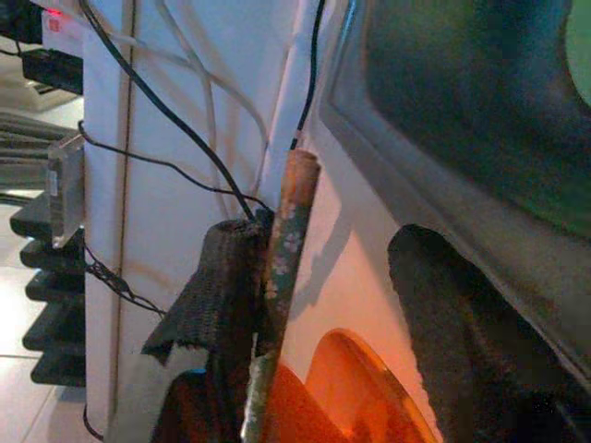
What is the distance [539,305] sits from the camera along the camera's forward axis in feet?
0.308

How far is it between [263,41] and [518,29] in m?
0.236

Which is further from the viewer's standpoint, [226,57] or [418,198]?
[226,57]

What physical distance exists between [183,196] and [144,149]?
0.069m

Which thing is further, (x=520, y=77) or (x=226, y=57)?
(x=226, y=57)

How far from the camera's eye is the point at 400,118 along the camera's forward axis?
9.31 inches

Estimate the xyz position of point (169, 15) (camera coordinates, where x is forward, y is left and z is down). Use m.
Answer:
(0.336, 0.118, -0.191)

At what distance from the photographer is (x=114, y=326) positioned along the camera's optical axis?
0.547m

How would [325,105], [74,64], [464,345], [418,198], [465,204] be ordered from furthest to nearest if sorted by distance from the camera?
[74,64], [325,105], [418,198], [465,204], [464,345]

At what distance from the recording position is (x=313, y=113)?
15.71 inches

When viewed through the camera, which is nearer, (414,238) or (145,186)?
(414,238)

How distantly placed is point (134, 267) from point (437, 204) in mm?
440

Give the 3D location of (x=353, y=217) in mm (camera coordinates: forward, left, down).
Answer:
(246, -37, -4)

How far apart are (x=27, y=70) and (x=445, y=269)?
514 millimetres

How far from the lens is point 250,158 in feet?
1.448

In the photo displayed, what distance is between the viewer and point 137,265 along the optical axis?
0.488 metres

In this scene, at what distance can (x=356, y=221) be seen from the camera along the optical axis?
0.239 m

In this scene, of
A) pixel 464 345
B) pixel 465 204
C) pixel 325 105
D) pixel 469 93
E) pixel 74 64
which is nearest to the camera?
pixel 464 345

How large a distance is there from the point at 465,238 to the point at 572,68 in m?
0.238

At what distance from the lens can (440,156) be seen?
0.571 feet

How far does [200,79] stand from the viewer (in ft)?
1.236

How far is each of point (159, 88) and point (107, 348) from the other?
0.410m

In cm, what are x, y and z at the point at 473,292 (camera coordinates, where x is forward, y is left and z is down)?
(7.1, -3.4, 1.3)
